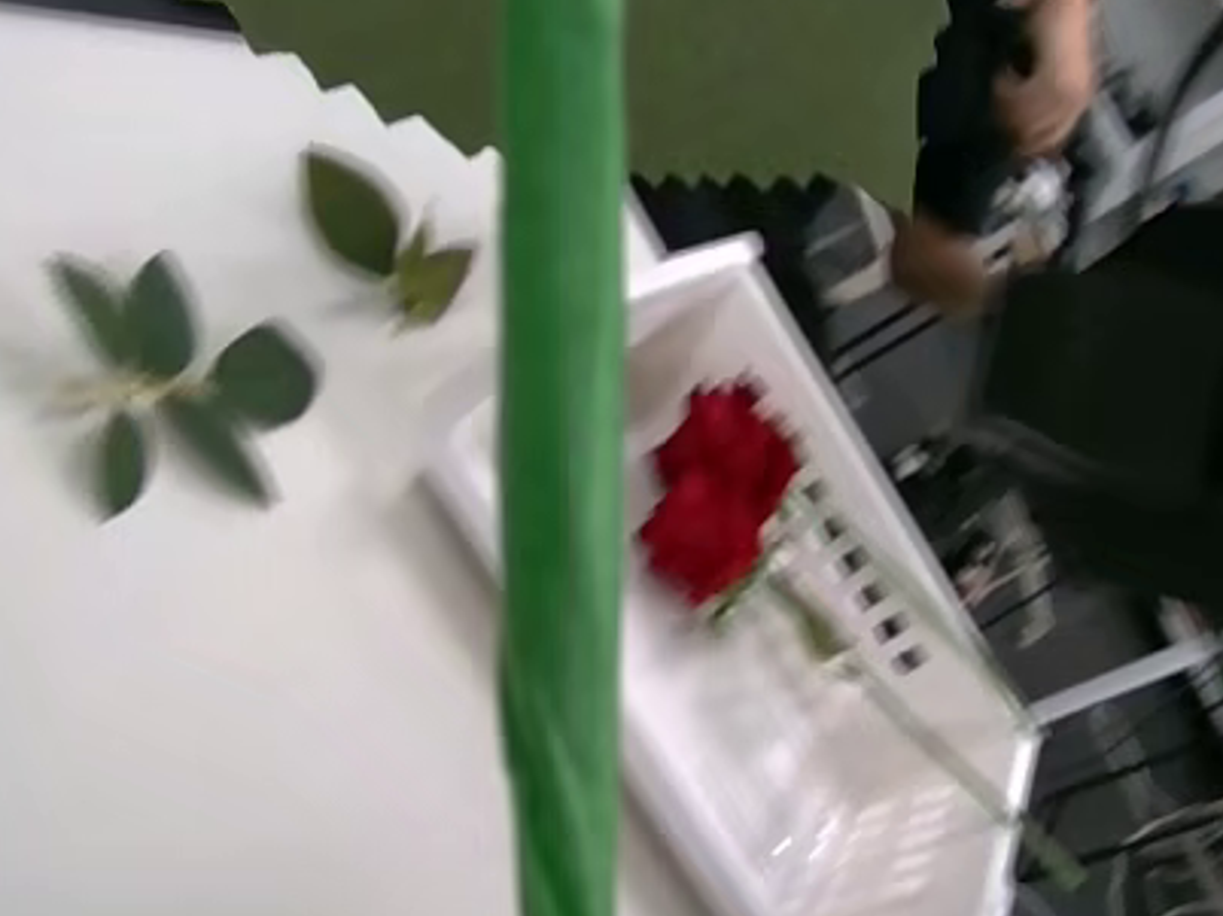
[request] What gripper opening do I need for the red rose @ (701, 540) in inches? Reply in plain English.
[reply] A grasp on the red rose @ (701, 540) requires a jaw opening of about 2.4 in.
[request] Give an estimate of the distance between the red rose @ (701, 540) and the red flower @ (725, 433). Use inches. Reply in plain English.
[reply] The 3D distance between the red rose @ (701, 540) and the red flower @ (725, 433) comes to 2.8 in.
